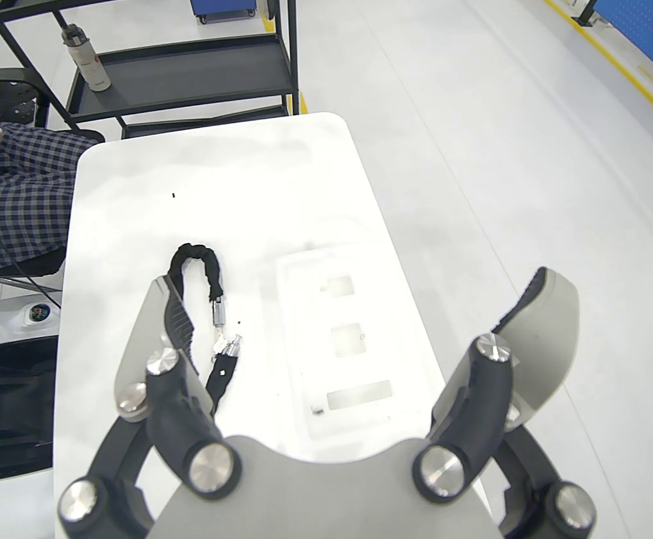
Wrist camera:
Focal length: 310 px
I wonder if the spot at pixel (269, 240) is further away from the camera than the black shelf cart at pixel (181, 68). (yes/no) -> no
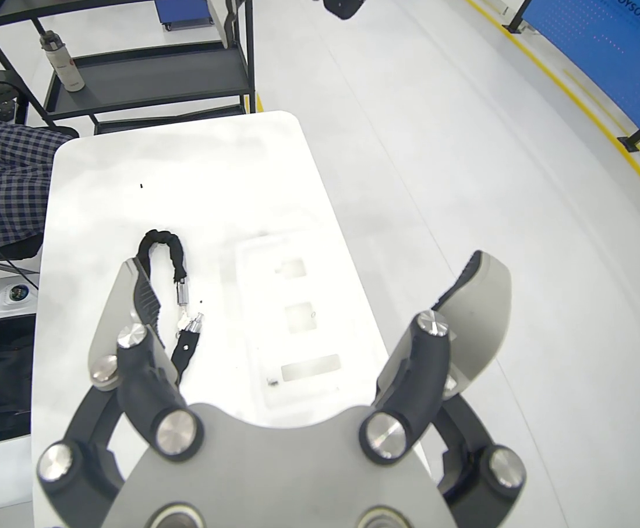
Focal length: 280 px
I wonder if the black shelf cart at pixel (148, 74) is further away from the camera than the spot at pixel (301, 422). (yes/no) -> yes
